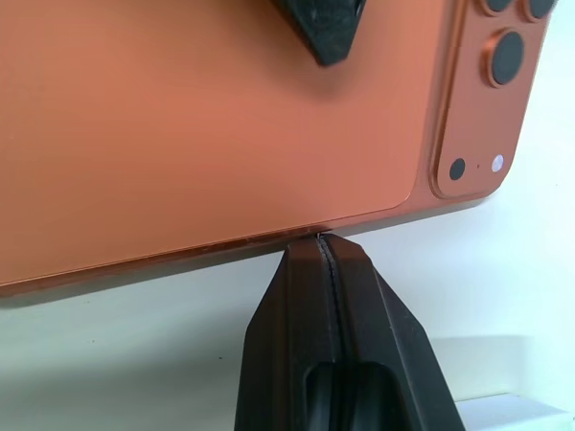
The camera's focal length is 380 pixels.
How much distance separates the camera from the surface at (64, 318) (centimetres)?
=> 7.9 centimeters
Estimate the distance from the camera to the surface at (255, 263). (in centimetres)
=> 9.2 centimeters
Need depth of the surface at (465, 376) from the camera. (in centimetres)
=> 12.6 centimeters
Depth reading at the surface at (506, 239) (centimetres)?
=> 14.3 centimeters
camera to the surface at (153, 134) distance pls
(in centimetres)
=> 6.8 centimeters
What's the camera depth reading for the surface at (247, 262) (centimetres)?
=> 9.2 centimeters
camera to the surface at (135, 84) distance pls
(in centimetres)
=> 6.5 centimeters
